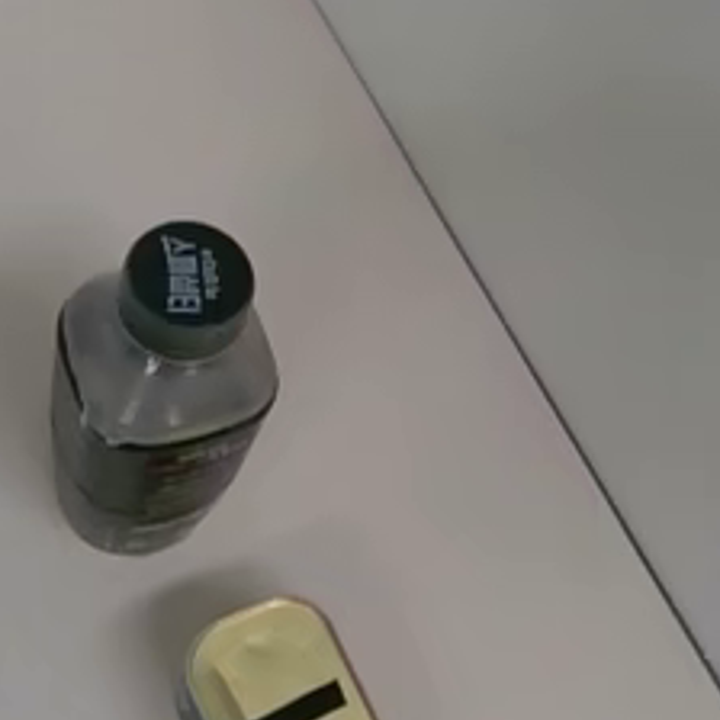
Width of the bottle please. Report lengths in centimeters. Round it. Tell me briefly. About 7 cm, judging by the image.
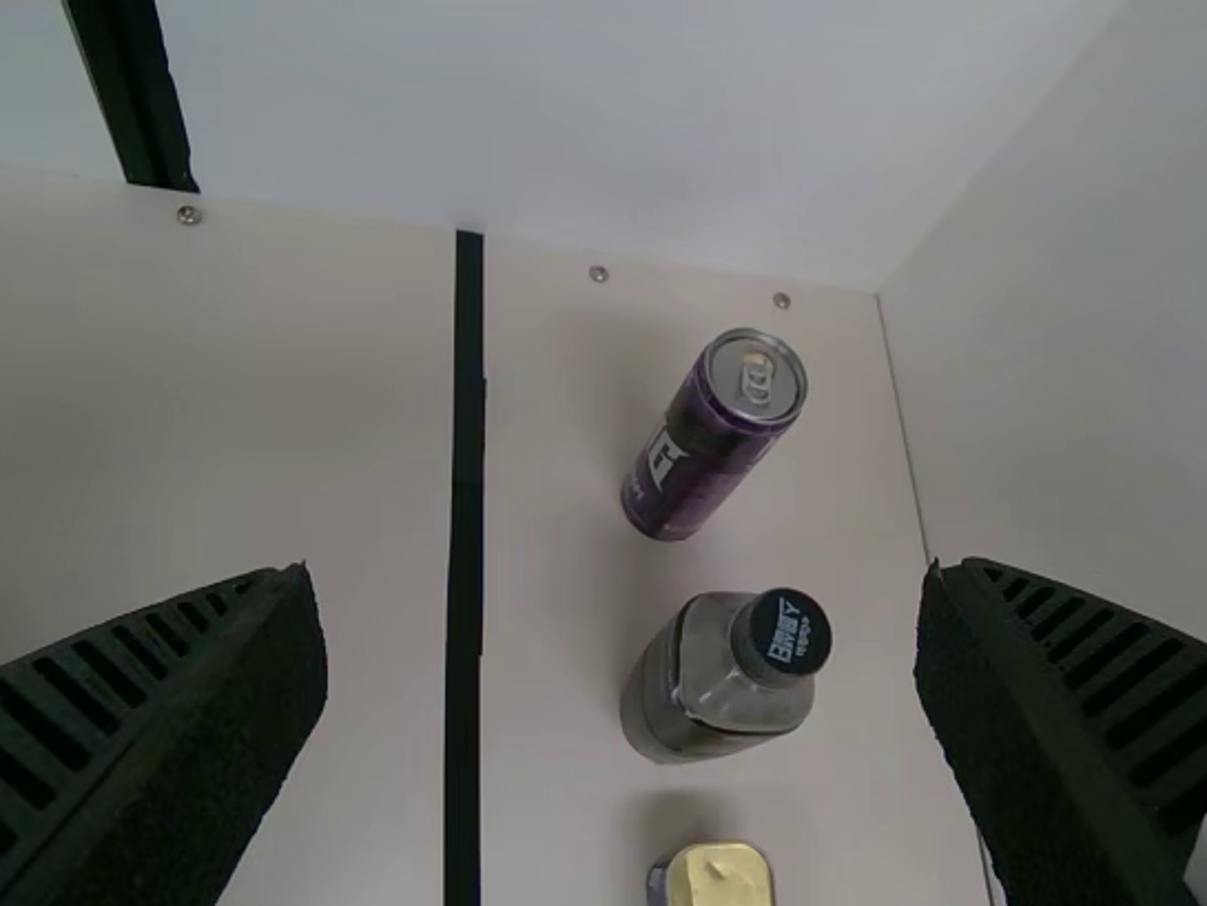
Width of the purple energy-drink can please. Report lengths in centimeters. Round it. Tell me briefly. About 5 cm, judging by the image.
